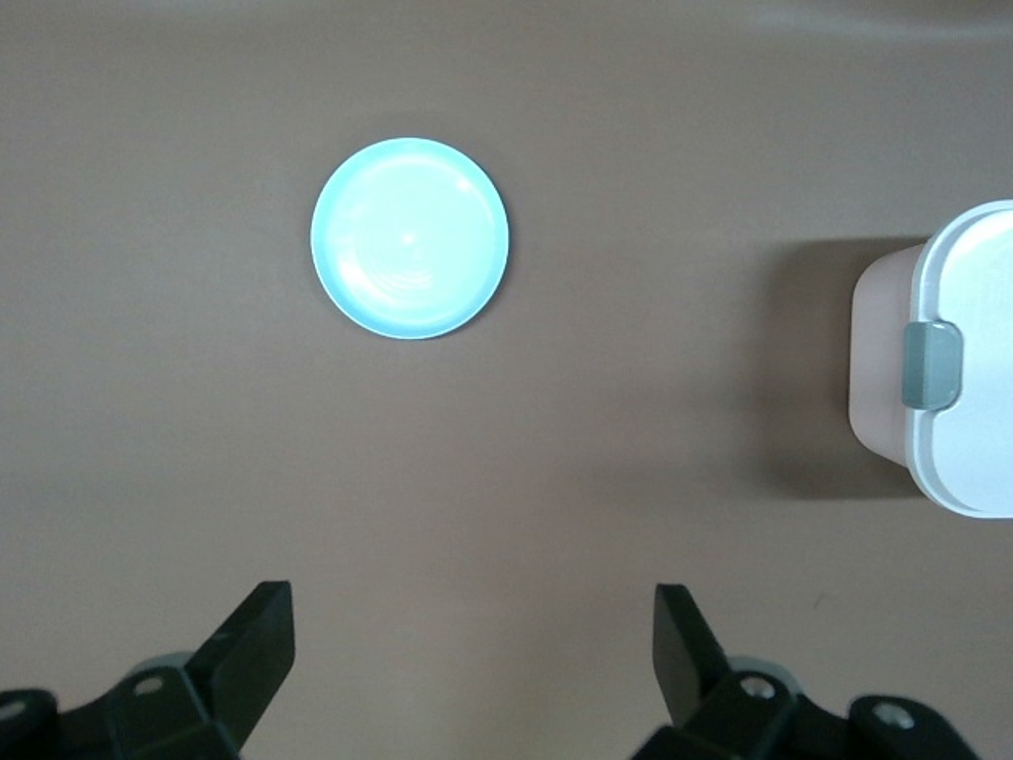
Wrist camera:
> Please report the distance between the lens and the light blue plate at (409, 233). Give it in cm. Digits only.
59
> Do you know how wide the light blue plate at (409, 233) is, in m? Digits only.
0.19
